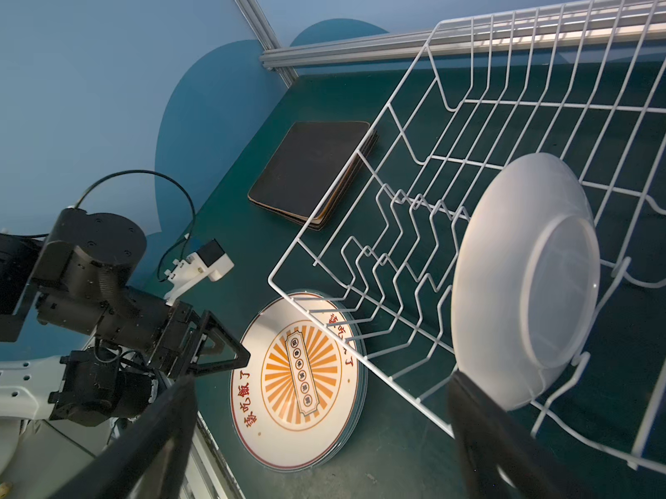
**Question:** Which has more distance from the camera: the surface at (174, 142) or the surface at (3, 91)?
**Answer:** surface at (174, 142)

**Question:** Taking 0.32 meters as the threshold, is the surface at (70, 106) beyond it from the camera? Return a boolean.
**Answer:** True

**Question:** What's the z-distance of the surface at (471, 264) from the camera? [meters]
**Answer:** 0.192

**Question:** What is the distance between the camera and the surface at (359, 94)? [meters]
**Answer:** 0.619

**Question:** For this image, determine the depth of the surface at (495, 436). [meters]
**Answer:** 0.075

